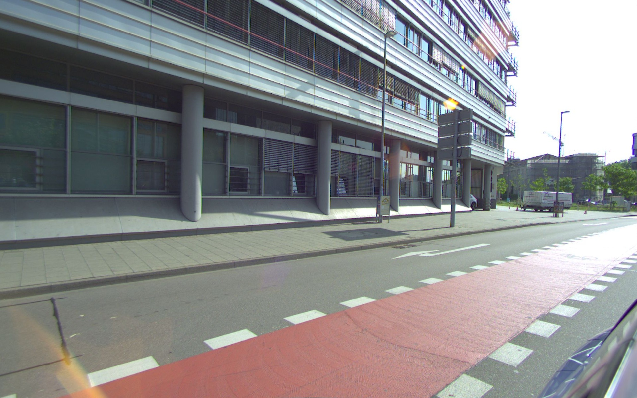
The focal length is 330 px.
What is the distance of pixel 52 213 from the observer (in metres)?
7.68

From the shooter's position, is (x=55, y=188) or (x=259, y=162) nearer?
(x=55, y=188)

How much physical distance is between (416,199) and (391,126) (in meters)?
6.43

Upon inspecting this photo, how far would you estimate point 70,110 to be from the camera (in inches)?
323

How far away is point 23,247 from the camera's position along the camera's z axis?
7013mm

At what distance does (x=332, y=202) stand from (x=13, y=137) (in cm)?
1092

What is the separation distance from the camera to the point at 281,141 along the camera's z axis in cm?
1311

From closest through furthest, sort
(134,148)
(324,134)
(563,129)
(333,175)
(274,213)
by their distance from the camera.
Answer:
1. (134,148)
2. (274,213)
3. (324,134)
4. (333,175)
5. (563,129)

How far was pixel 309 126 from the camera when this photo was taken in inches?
570

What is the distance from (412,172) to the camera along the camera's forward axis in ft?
70.9

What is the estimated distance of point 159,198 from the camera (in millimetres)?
9696

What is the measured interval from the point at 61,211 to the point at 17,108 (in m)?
2.56

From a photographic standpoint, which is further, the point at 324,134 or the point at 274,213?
the point at 324,134

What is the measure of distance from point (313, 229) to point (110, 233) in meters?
6.36

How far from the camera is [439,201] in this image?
2278cm

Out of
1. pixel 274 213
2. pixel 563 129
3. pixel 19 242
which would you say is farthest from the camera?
pixel 563 129

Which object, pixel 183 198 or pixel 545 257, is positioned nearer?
pixel 545 257

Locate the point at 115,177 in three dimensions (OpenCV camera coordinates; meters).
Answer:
(-5.51, -0.48, 9.13)

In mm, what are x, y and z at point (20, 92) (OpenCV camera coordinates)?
(-6666, -2243, 7473)

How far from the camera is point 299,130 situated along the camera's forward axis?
14.0 meters

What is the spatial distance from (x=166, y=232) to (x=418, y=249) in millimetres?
7193

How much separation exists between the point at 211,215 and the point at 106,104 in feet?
13.4

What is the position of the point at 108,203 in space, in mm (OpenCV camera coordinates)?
(-5409, 217, 8658)
